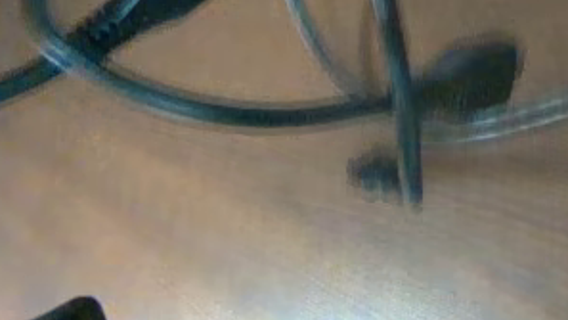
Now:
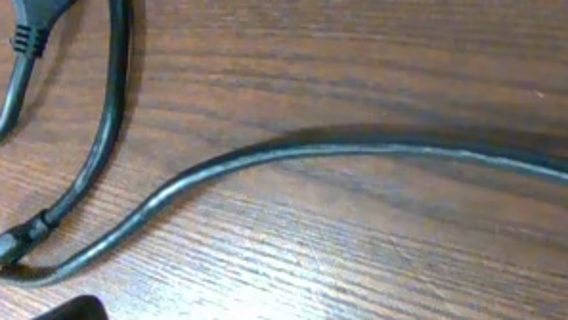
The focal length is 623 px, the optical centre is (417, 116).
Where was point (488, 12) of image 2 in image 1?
out of view
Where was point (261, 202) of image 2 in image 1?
[488, 303]
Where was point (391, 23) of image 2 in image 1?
out of view
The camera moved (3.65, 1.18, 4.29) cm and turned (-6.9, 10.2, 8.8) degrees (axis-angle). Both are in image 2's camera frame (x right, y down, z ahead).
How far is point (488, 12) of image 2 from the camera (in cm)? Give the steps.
In image 1: out of view, so can't triangulate
Depth ≈ 13.7 cm
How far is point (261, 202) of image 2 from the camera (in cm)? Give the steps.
In image 1: (488, 303)
Lens distortion: small
With the camera's turn undone = (488, 303) rotated by (6.9, -10.2, -8.8) degrees = (398, 219)
Parallax in x = 398 - 261 = 137 px
Pixels from centre = 398 - 417 = -19 px
Depth = (focal length * move right - pixels from centre * move ahead) / parallax = (623 * 3.65 - (-19) * 4.29) / 137 = (2273.95 - (-81.51)) / 137 = 2355.46 / 137 = 17.2 cm
